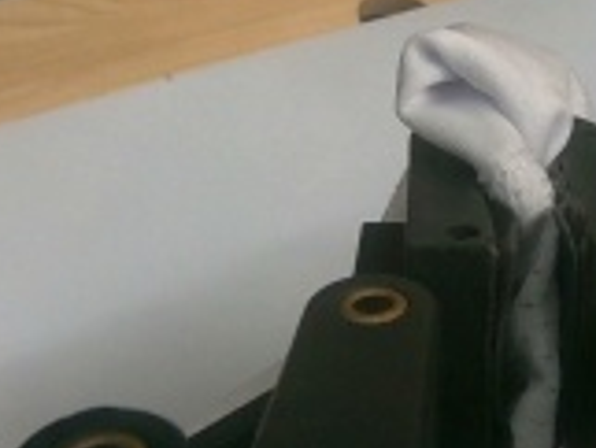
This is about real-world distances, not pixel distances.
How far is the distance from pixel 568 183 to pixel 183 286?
0.236m

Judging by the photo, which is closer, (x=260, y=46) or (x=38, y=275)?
(x=38, y=275)

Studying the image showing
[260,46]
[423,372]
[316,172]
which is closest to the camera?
[423,372]

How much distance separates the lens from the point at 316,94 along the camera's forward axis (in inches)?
15.10

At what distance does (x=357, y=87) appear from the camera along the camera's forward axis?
391mm

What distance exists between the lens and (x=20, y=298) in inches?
11.91

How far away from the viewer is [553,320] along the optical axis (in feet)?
0.280

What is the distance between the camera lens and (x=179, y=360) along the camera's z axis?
0.297 meters

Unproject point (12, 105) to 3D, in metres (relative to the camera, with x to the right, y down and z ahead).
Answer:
(-0.125, -0.054, 0.379)

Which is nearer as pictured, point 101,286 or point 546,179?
point 546,179

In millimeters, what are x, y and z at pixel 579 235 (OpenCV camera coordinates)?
(30, 1, 82)

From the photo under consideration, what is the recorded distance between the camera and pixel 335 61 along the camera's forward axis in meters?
0.398

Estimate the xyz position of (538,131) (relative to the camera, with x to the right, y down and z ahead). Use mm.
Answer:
(30, -11, 96)

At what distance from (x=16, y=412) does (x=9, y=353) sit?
0.021m

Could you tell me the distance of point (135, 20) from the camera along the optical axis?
1.389 feet

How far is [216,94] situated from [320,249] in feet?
0.306

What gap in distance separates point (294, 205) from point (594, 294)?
0.878 feet

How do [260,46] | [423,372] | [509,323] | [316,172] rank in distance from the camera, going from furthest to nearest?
1. [260,46]
2. [316,172]
3. [509,323]
4. [423,372]

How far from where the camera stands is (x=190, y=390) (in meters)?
0.291

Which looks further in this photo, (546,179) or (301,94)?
(301,94)

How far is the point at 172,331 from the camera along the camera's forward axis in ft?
0.993

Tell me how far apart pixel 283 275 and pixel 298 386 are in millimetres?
258

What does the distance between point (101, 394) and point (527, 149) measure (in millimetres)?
223
